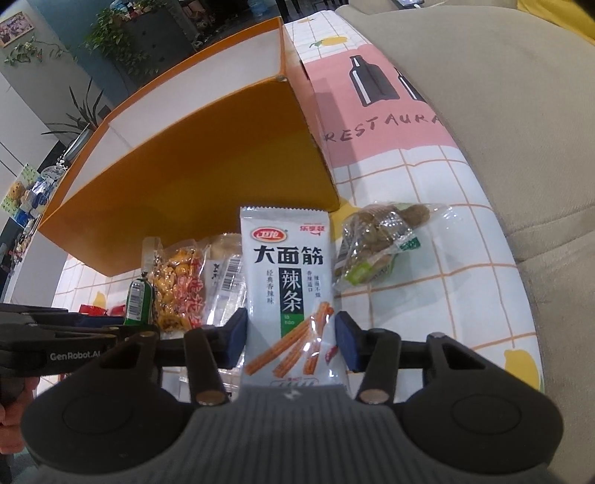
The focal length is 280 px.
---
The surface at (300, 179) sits 183 millimetres from the camera.
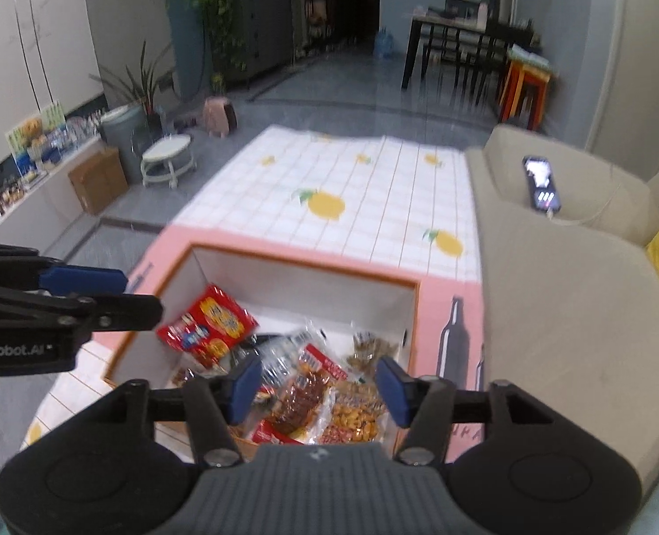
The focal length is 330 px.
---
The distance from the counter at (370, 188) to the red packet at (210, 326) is 455 millimetres.
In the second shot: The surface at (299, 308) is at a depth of 450 millimetres.
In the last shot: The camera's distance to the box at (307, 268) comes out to 388 millimetres.
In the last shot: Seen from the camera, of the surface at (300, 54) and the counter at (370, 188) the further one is the surface at (300, 54).
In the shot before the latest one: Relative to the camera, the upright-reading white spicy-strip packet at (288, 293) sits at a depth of 145 millimetres.
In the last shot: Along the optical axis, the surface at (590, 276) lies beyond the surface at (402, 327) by 106 millimetres.
